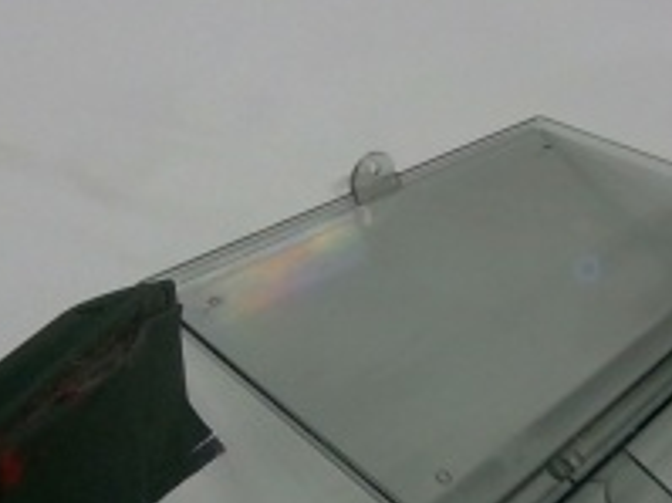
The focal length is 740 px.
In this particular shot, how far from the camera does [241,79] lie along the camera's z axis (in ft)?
0.991

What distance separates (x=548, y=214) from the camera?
272 millimetres

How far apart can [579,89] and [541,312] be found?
148 mm

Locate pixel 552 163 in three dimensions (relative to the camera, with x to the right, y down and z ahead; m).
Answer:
(0.089, -0.036, 0.294)

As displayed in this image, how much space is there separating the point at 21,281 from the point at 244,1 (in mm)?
181

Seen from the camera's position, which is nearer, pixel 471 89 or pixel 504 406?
pixel 504 406

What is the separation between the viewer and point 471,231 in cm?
25.9

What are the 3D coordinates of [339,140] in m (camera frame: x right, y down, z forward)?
(0.002, -0.042, 0.285)

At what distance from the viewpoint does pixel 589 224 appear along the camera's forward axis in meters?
0.271

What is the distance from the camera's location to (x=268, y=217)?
0.819ft

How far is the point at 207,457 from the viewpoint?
187mm

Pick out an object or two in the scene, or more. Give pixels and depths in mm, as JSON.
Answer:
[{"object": "lid", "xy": [508, 295], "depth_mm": 239}]

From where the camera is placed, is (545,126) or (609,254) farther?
(545,126)

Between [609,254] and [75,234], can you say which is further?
[609,254]

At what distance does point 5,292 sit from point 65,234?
2.6cm

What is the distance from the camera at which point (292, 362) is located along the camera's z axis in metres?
0.210

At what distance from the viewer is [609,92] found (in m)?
0.341
